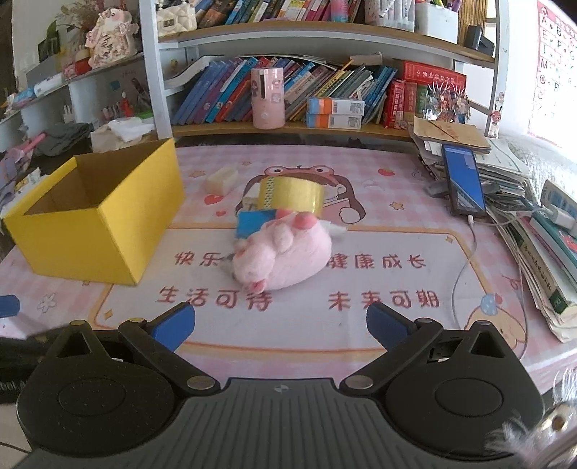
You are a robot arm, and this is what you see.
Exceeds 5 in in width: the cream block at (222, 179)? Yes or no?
No
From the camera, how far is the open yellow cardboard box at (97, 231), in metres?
0.250 m
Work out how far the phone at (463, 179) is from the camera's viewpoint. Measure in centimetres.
41.4 cm
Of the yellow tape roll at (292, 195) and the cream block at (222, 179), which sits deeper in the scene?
The cream block
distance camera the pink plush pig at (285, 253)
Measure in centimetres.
27.0 cm
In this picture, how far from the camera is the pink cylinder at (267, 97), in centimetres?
60.3 cm
